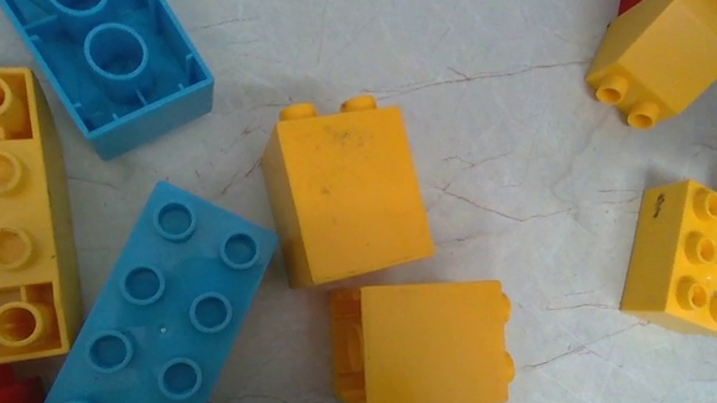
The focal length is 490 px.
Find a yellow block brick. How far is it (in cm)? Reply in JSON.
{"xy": [676, 40], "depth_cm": 15.7}
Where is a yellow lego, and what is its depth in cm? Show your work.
Position in the image: (341, 179)
Opposite edges: (325, 116), (364, 271)
Span in the image = sqrt((364 - 325)^2 + (271 - 116)^2) = 160 px
True span: about 3.7 cm
Depth = focal length * true span / span in the image = 490 * 3.7 / 160 = 11.3 cm
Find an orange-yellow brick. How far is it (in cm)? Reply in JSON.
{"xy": [687, 265], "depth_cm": 16.3}
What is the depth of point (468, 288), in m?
0.122
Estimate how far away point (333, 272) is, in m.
0.112
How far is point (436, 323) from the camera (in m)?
0.119
